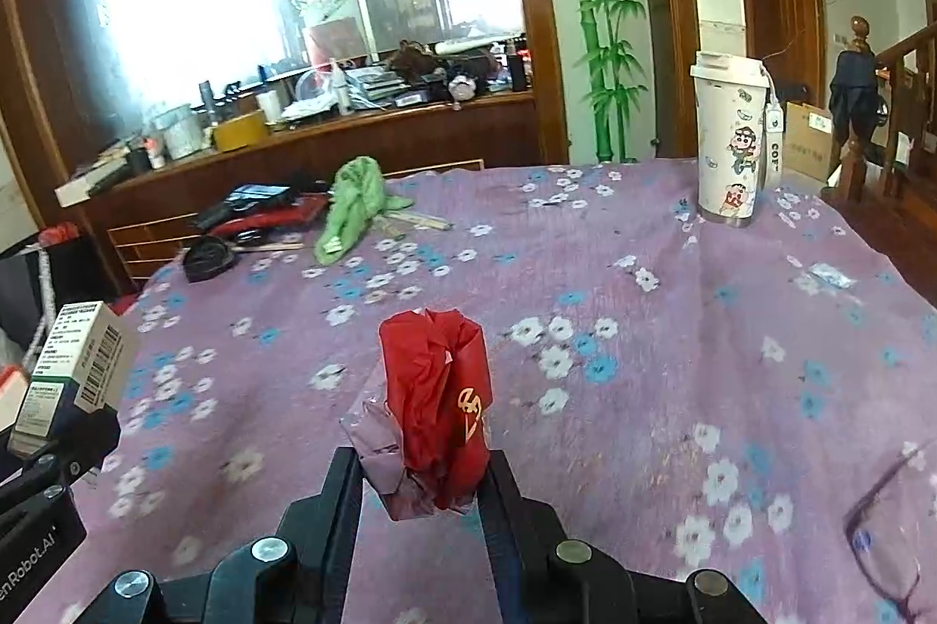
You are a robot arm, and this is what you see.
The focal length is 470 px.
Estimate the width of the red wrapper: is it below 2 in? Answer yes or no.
Yes
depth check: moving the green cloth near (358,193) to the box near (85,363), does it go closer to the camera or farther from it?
closer
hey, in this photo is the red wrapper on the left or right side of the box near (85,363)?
right
